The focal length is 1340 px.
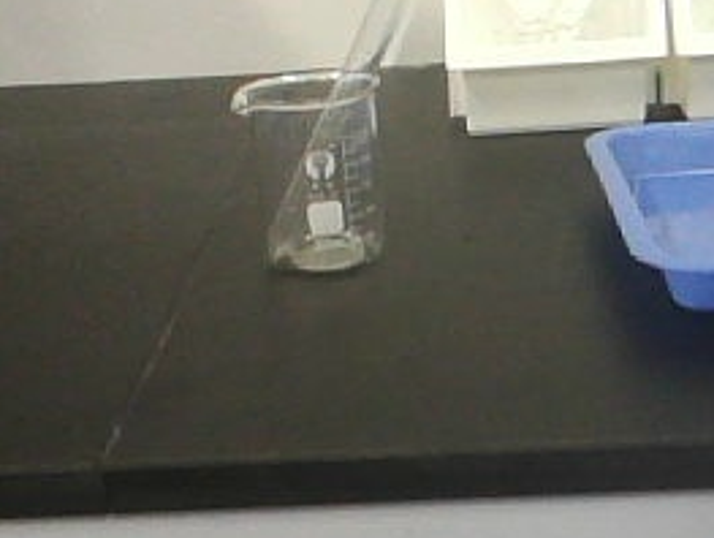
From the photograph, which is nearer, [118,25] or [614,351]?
[614,351]

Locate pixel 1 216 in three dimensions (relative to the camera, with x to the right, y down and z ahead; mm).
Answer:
(-233, -33, 886)

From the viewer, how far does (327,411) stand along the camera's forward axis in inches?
22.63

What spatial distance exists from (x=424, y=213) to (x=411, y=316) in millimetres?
164

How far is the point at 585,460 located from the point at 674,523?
0.05m

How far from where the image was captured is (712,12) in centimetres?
102.1

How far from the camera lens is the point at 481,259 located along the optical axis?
2.406 ft

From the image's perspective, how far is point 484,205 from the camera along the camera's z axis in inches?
32.31

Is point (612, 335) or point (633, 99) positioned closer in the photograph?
point (612, 335)

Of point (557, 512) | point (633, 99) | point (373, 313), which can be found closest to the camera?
point (557, 512)

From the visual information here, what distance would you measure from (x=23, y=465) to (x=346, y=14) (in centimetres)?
74.9

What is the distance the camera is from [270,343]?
647 millimetres

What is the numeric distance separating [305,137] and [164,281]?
116mm

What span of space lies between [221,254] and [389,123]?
291 millimetres

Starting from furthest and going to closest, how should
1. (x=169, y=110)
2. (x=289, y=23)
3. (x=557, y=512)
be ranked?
(x=289, y=23)
(x=169, y=110)
(x=557, y=512)

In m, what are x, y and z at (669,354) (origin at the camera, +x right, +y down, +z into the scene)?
(0.141, 0.039, 0.599)

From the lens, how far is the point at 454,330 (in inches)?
25.45

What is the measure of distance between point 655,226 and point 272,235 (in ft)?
0.71

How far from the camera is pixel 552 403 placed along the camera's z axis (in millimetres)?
562

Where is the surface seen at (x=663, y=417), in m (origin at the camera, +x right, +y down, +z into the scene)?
(0.126, 0.062, 0.544)

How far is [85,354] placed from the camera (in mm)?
656

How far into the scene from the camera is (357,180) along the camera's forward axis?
28.28 inches

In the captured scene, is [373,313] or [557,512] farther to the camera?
[373,313]
